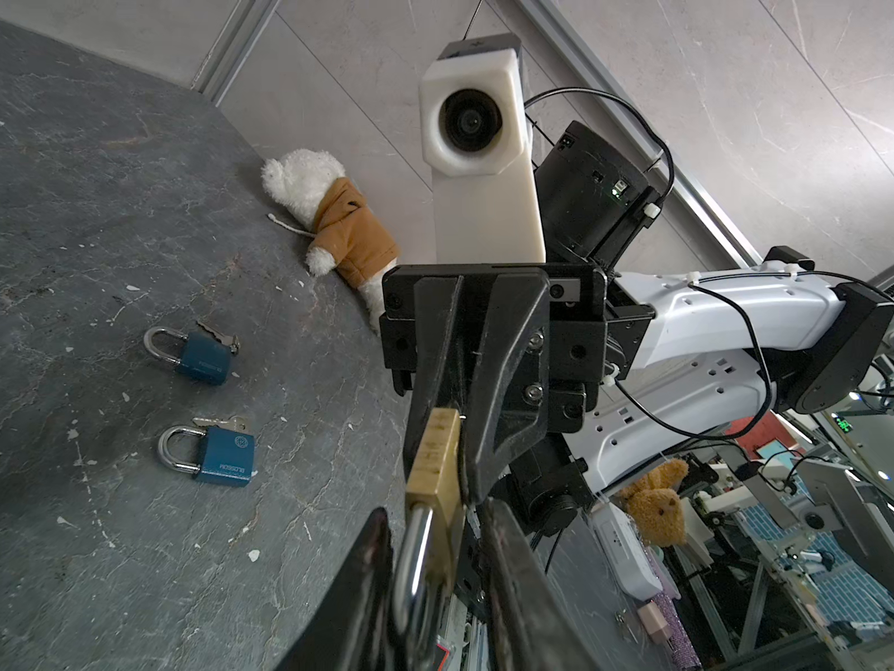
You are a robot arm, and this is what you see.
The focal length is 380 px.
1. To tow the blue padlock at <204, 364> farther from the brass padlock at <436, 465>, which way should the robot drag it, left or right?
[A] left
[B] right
[A]
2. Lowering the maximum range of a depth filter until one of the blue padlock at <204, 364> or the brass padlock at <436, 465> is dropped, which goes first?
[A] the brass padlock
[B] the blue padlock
[B]
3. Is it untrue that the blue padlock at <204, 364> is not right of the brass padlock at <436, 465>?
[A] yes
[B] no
[B]
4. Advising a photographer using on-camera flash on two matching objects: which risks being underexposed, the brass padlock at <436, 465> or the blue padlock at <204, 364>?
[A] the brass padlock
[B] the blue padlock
[B]
